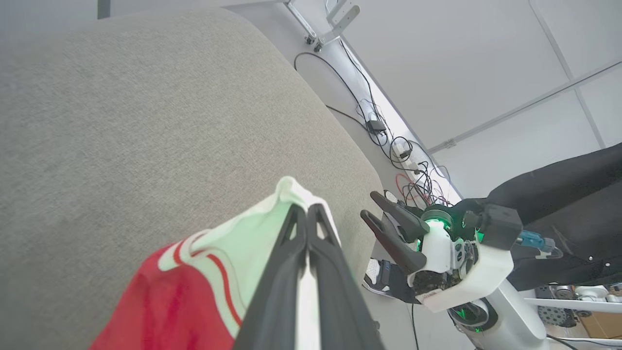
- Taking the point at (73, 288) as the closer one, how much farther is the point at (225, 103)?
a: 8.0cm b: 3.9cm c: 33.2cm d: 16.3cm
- d
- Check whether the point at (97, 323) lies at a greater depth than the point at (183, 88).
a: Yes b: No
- b
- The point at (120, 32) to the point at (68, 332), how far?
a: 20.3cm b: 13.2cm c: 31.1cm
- c
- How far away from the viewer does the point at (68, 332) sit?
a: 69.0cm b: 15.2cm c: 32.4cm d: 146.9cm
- b
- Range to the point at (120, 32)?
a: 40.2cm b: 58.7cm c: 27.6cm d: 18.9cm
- c
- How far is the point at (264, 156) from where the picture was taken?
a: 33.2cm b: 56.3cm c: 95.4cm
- a
